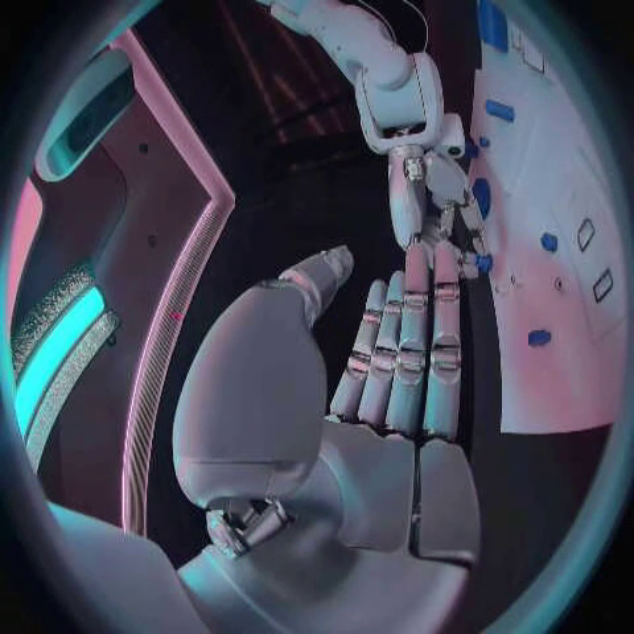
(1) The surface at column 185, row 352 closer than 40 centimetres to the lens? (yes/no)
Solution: no
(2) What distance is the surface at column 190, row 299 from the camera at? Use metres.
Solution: 1.085 metres from the camera.
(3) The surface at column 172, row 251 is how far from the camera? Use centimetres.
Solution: Roughly 96.8 centimetres from the viewpoint.
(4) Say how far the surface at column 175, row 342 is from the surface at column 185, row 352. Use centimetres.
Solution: Roughly 15.8 centimetres in a straight line.
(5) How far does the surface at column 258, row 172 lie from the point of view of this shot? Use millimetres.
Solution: 1389 millimetres from the camera.
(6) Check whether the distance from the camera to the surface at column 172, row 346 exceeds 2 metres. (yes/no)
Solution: no
